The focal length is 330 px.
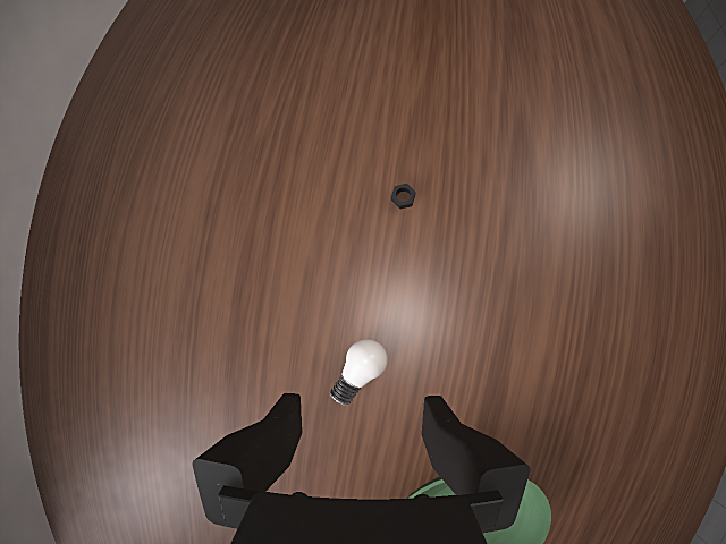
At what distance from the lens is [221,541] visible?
23.5 centimetres

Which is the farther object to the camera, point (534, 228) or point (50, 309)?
point (50, 309)

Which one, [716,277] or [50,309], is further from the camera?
[50,309]

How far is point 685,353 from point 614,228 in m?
0.141

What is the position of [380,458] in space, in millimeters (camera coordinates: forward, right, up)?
(223, 13, -143)

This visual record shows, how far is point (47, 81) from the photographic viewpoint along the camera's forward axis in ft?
0.950

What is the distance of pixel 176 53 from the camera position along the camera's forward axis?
12.08 inches

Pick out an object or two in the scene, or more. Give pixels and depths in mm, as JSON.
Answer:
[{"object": "bulb", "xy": [360, 370], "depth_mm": 206}, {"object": "nut", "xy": [399, 189], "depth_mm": 236}]

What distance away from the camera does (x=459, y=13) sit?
0.251m

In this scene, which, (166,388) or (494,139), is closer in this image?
(494,139)

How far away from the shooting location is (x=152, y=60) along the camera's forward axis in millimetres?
315

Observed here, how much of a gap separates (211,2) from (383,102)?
1.085ft

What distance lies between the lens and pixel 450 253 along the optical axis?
9.09 inches

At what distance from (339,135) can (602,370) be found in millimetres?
287

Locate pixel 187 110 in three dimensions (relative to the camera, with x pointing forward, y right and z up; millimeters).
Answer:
(288, -189, 174)

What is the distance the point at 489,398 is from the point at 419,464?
2.90 inches

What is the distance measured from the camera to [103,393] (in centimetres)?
27.3

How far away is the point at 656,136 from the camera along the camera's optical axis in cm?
20.7
